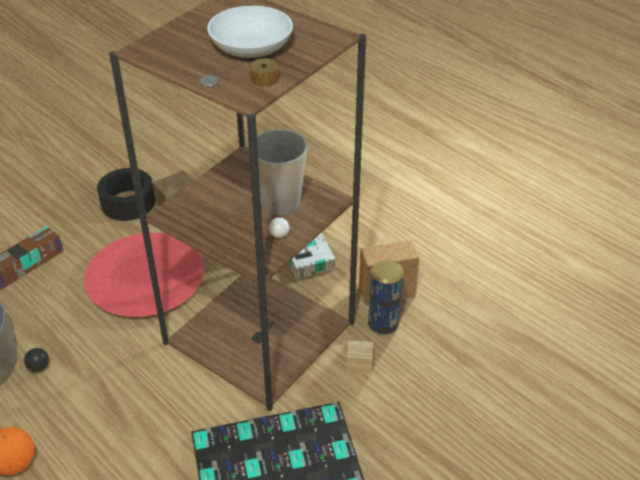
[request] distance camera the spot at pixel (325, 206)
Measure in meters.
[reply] 1.30 m.
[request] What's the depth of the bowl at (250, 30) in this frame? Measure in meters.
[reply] Close to 1.13 m.
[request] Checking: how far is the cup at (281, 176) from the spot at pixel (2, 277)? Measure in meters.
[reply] Looks like 0.63 m.
